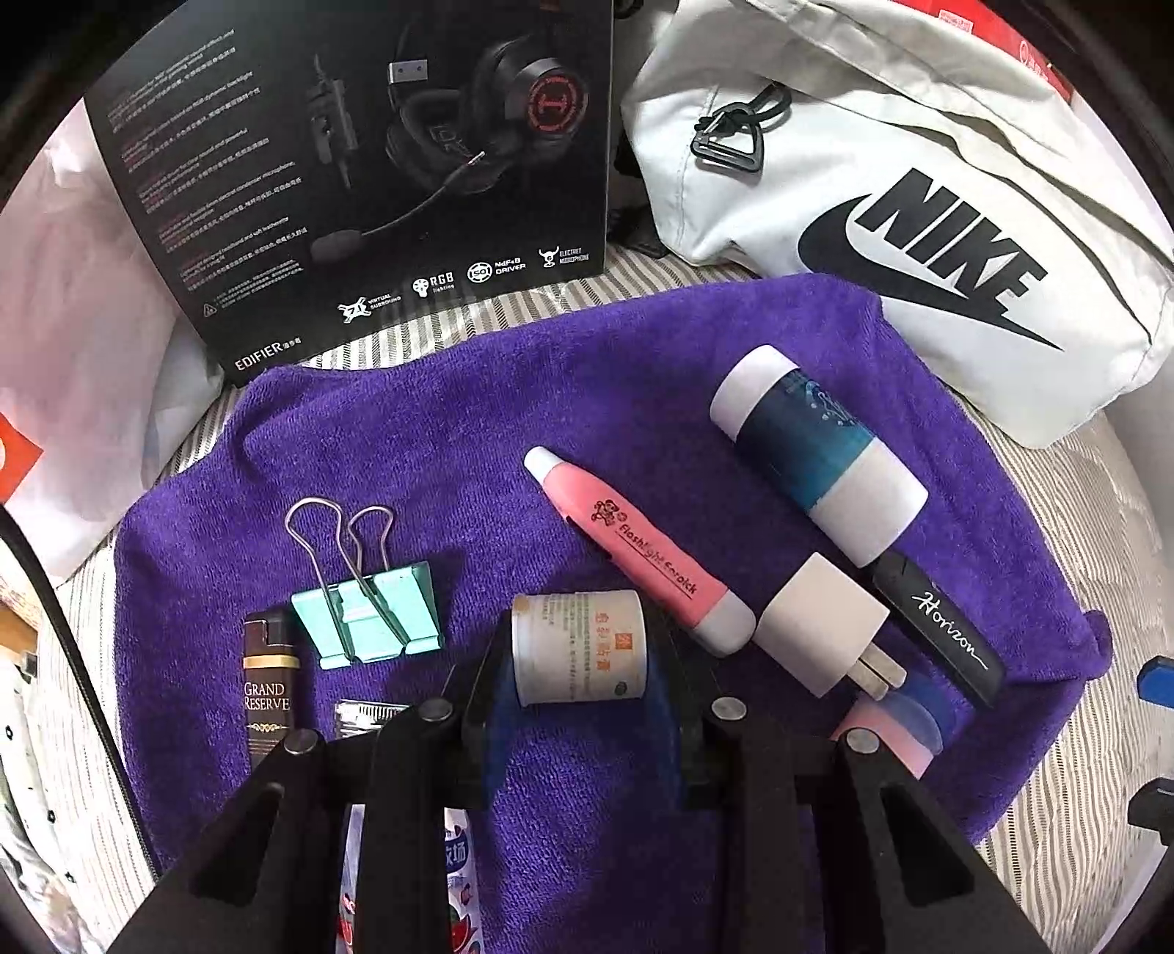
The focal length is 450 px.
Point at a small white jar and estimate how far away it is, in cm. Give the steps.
Pixel: (580, 646)
Edges: (513, 651), (645, 644)
Span in the image = √((645 - 513)² + (651 - 644)²) = 132 px
Real span ≈ 3.1 cm
Distance = focal length × real span / span in the image = 450 × 3.1 / 132 = 10.6 cm
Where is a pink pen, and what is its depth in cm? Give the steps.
Pixel: (639, 551)
Edges: (619, 568), (655, 527)
Span in the image = √((655 - 619)² + (568 - 527)²) = 55 px
Real span ≈ 1.6 cm
Distance = focal length × real span / span in the image = 450 × 1.6 / 55 = 13.1 cm
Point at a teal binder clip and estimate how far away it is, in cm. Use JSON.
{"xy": [367, 617], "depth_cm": 11.5}
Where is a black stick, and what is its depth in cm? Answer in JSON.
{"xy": [947, 632], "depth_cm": 11.2}
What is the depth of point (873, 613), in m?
0.098
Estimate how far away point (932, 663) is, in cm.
11.7
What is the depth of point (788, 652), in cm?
10.8
